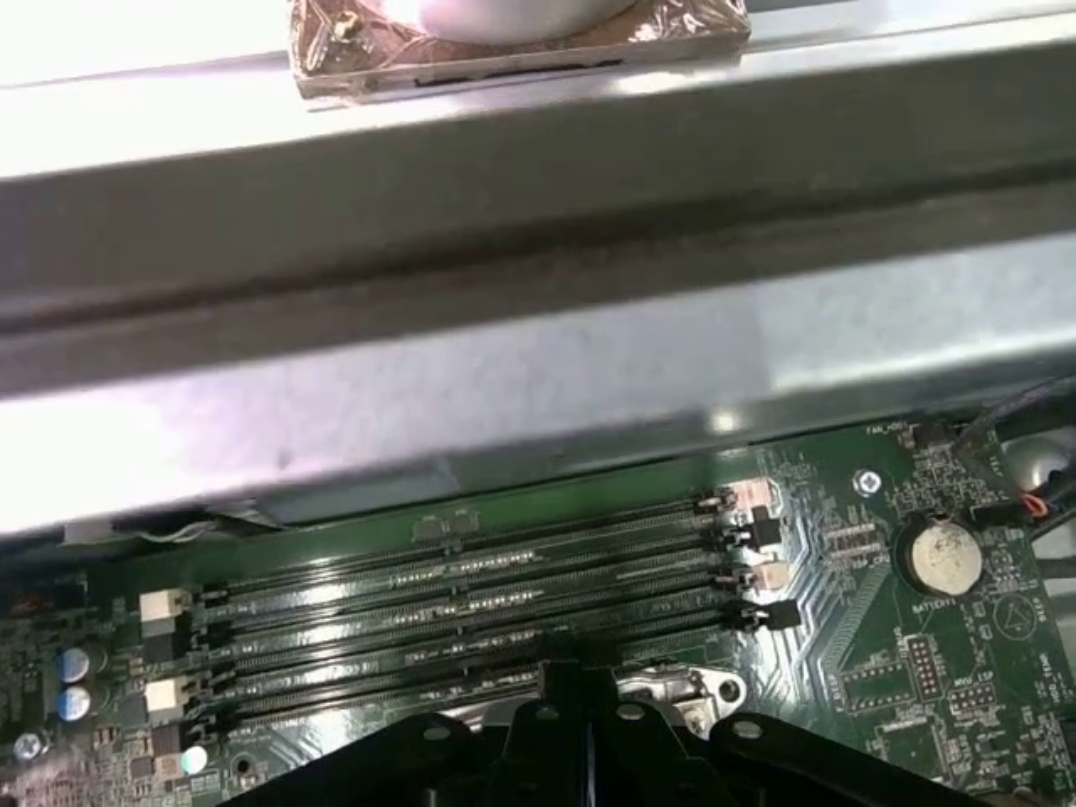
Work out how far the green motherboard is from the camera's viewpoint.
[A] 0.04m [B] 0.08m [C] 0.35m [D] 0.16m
D

